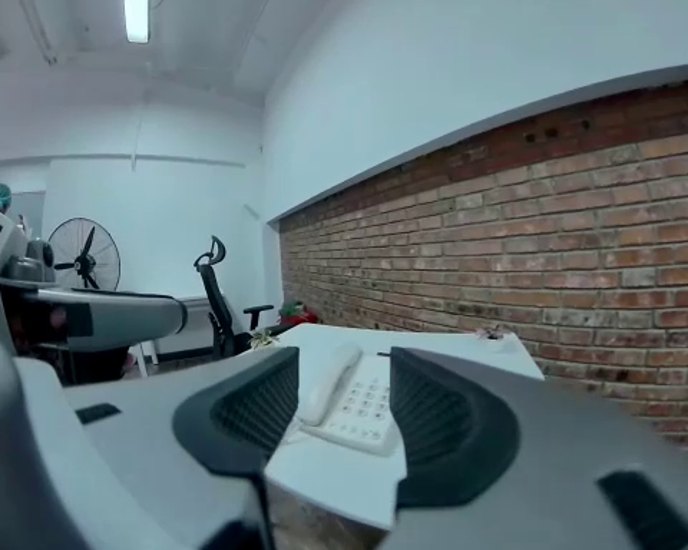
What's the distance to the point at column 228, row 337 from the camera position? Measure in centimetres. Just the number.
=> 113.9
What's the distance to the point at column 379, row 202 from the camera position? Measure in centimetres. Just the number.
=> 106.7
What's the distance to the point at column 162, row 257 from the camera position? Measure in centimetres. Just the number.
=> 171.8
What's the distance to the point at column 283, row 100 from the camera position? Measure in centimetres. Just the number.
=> 163.9
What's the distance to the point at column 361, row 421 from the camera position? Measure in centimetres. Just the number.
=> 31.8
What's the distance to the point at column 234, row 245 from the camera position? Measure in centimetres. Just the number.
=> 212.3
